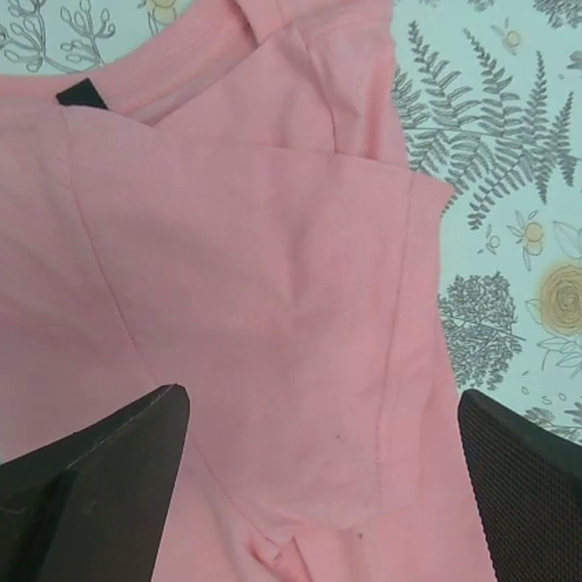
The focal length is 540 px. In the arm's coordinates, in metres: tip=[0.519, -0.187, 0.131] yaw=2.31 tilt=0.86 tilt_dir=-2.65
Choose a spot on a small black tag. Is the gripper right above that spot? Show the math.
Small black tag: pixel (79, 95)
Spot straight below the gripper: (255, 361)
Offset right in the picture ≈ -0.077 m
Offset up in the picture ≈ 0.115 m
Picture right, in the arm's axes = (cos(yaw), sin(yaw)) = (cos(2.31), sin(2.31)) = (-0.674, 0.739)
Picture up, in the arm's axes = (-sin(yaw), cos(yaw)) = (-0.739, -0.674)
Move = offset right · picture right + offset up · picture up = -0.077 · (-0.674, 0.739) + 0.115 · (-0.739, -0.674) = (-0.033, -0.134) m
Target = tip + move = (0.519, -0.187) + (-0.033, -0.134) = (0.486, -0.321) m
Length of the move = √((-0.033)² + (-0.134)²) = 0.138 m
Lined up (within 0.02 m)? 0.138 ≥ 0.02, so no
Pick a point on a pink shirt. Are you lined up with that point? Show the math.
Pink shirt: pixel (222, 234)
Spot straight below the gripper: (255, 361)
Offset right in the picture ≈ -0.015 m
Offset up in the picture ≈ 0.059 m
Picture right, in the arm's axes = (cos(yaw), sin(yaw)) = (cos(2.31), sin(2.31)) = (-0.674, 0.739)
Picture up, in the arm's axes = (-sin(yaw), cos(yaw)) = (-0.739, -0.674)
Move = offset right · picture right + offset up · picture up = -0.015 · (-0.674, 0.739) + 0.059 · (-0.739, -0.674) = (-0.033, -0.051) m
Target = tip + move = (0.519, -0.187) + (-0.033, -0.051) = (0.486, -0.238) m
Length of the move = √((-0.033)² + (-0.051)²) = 0.061 m
Lined up (within 0.02 m)? 0.061 ≥ 0.02, so no
